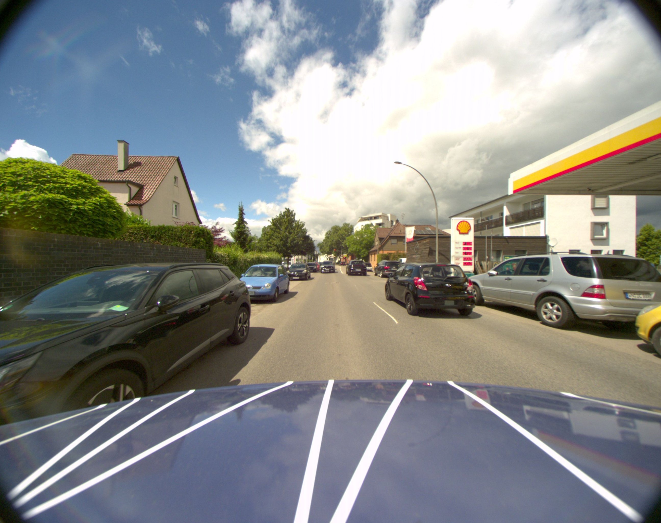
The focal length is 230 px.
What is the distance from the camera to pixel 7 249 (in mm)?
3930

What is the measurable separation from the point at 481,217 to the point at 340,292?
31.4m

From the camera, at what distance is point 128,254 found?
6.29m

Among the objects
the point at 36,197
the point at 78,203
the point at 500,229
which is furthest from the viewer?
the point at 500,229

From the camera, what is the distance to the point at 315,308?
27.7 feet

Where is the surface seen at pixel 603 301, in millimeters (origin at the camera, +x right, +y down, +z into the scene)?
(5385, 749, 4601)

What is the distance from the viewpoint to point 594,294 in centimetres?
465

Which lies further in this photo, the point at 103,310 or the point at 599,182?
the point at 599,182

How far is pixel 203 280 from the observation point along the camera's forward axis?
3649 mm

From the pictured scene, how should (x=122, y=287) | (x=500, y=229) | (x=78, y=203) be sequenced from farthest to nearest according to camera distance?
(x=500, y=229)
(x=78, y=203)
(x=122, y=287)

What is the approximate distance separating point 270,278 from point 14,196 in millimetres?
6675

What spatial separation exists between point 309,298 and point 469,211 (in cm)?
3304

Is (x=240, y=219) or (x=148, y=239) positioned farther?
(x=240, y=219)

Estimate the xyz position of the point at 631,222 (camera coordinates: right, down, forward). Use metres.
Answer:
(28.24, -3.92, 21.85)

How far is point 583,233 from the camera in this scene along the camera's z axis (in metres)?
21.8

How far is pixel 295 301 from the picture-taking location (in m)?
9.71

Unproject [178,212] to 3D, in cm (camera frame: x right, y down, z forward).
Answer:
(-1390, -471, 2106)

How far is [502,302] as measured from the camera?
271 inches

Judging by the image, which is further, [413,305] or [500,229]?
[500,229]

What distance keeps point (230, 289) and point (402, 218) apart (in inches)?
1809

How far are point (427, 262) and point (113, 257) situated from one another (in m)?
22.1

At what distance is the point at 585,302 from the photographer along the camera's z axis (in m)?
4.78

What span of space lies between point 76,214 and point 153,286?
5.42 metres
